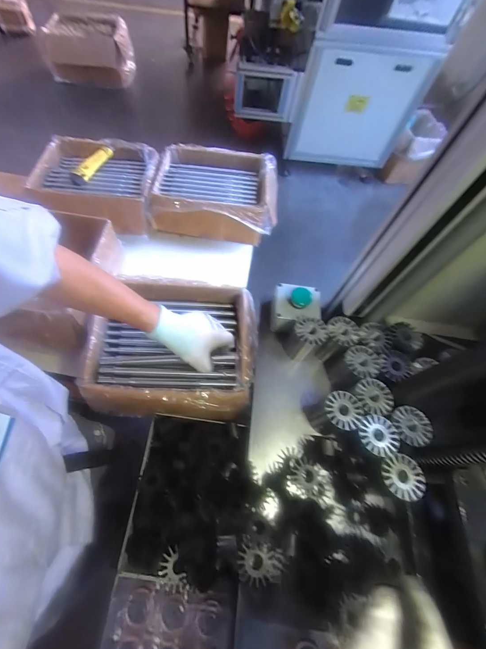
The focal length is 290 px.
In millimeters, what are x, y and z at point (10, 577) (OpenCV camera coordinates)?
(-208, 223, 261)

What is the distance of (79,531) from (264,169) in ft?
2.673

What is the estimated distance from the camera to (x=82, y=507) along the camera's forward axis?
43.6 centimetres

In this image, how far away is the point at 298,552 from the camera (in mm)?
422

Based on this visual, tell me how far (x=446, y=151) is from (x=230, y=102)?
2356mm

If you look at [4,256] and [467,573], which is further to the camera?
[467,573]

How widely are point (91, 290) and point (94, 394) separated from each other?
0.611ft

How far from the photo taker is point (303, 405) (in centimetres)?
51.5

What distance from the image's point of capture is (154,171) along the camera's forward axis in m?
0.723

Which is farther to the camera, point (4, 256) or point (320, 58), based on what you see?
point (320, 58)

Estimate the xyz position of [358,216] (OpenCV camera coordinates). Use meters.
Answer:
(0.678, -0.647, 1.752)

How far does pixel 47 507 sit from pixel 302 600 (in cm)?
33.1

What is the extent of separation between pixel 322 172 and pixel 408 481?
217.2cm

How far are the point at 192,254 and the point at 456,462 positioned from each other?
680 mm

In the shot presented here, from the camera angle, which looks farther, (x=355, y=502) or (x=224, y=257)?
(x=224, y=257)

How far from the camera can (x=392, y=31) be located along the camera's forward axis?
1.528m

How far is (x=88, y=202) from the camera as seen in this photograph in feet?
2.182

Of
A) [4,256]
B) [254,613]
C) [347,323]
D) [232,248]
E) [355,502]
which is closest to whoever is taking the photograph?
[4,256]

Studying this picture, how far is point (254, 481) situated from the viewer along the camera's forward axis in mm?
450

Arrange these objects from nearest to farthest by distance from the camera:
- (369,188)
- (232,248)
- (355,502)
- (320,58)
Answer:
(355,502), (232,248), (320,58), (369,188)

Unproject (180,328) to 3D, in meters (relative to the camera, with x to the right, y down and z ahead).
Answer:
(-0.098, 0.003, 0.450)

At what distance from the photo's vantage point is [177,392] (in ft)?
1.584

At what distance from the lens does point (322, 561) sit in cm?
41.7
